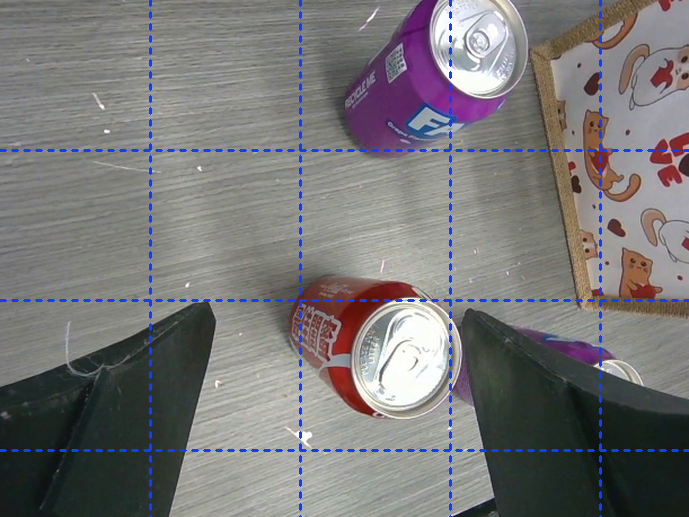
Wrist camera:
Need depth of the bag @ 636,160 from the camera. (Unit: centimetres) The bag @ 636,160 lies at roughly 28.8 cm from the camera.
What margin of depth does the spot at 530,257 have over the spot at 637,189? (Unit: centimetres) From the camera, the spot at 530,257 is more distant than the spot at 637,189 by 6.2 cm.
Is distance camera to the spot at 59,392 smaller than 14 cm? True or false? True.
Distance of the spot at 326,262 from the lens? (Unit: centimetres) The estimated depth of the spot at 326,262 from the camera is 30.2 cm.
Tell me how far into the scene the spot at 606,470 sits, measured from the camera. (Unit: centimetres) The estimated depth of the spot at 606,470 from the camera is 6.8 cm.
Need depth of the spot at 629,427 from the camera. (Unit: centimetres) Looking through the camera, the spot at 629,427 is about 6.3 cm away.
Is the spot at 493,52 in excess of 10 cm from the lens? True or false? True.
